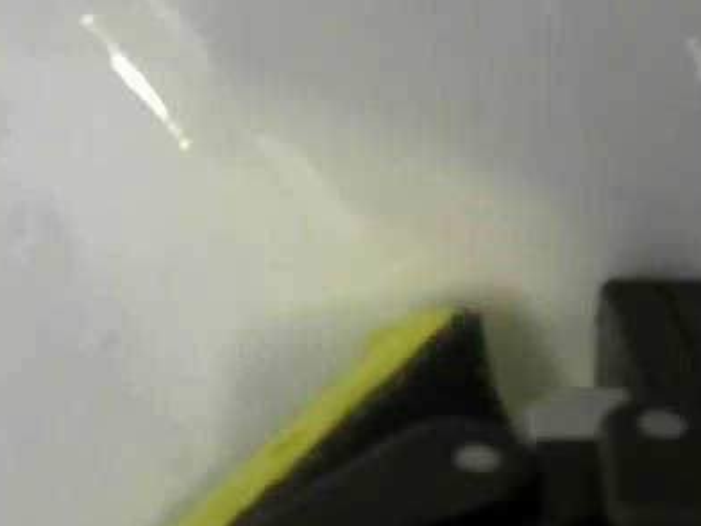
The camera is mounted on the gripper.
Could you estimate how far the surface at 220,29 is from the camera?
=> 17.4 centimetres.
What's the depth to the surface at 133,417?
=> 18.7 centimetres.
The surface at 505,111 from the surface at 603,254, distance?
=> 2.3 centimetres.
How far away from the viewer does the surface at 505,111 sit?
=> 16.8 centimetres.
